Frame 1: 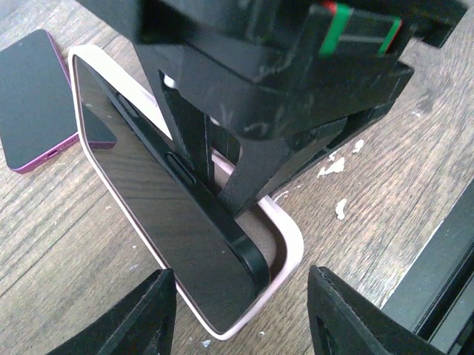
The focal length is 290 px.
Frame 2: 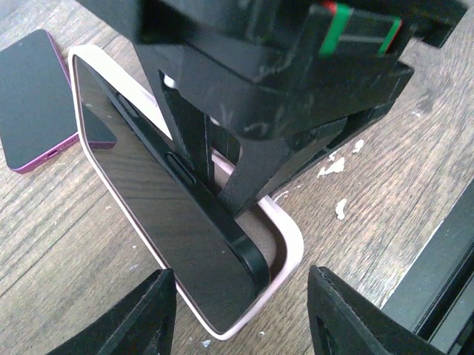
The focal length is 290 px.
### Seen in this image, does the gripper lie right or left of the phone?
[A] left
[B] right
B

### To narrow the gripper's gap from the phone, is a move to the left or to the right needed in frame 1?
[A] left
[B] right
A

